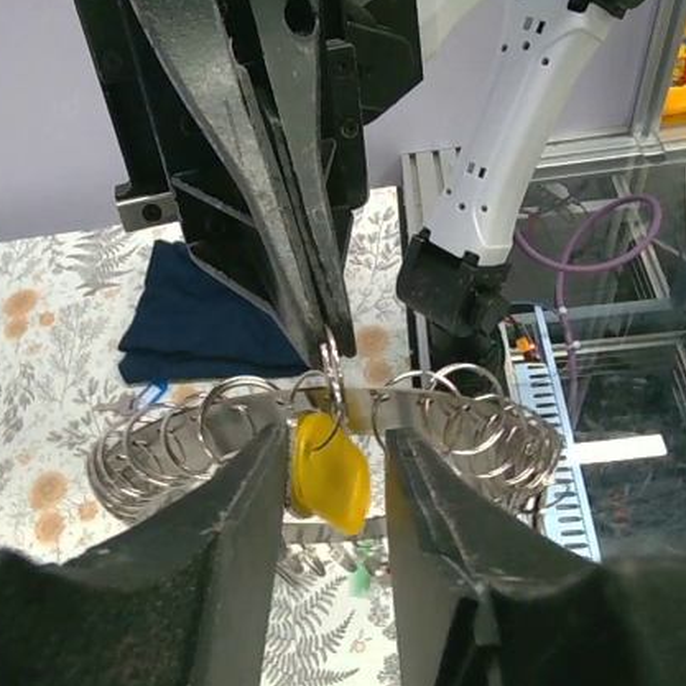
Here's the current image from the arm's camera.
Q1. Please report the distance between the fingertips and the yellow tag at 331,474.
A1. 0.008m.

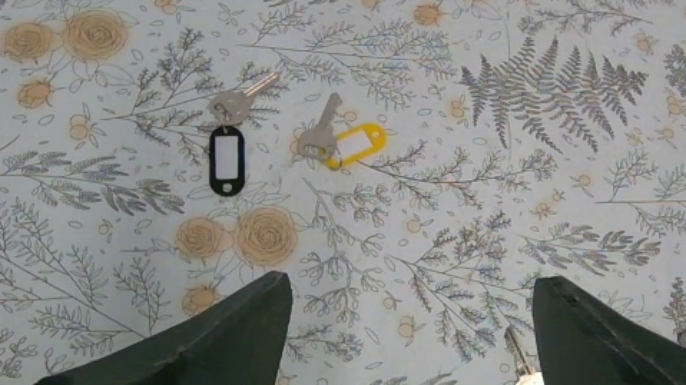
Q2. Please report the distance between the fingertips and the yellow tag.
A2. 0.249m.

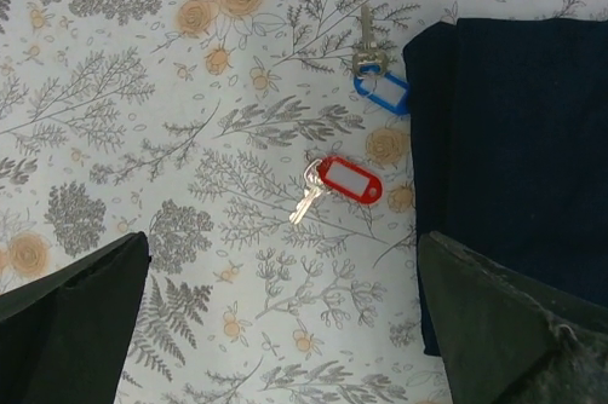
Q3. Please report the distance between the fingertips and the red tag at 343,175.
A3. 0.201m.

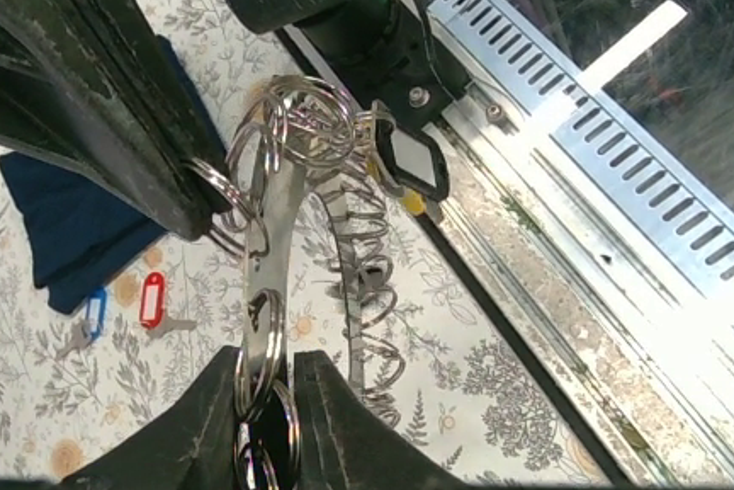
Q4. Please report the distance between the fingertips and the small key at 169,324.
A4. 0.408m.

